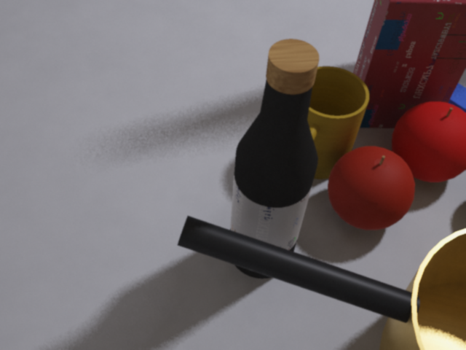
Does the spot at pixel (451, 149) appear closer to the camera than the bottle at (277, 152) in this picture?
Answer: No
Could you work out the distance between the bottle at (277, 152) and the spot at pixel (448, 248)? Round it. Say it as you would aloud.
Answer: Seventeen centimetres
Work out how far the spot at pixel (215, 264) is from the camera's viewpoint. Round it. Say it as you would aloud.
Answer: Forty-eight centimetres
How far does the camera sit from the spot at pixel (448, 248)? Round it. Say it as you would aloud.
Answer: Forty-one centimetres
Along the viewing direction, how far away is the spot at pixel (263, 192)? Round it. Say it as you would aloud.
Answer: Thirty-seven centimetres
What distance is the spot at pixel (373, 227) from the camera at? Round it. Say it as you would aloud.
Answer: Forty-eight centimetres
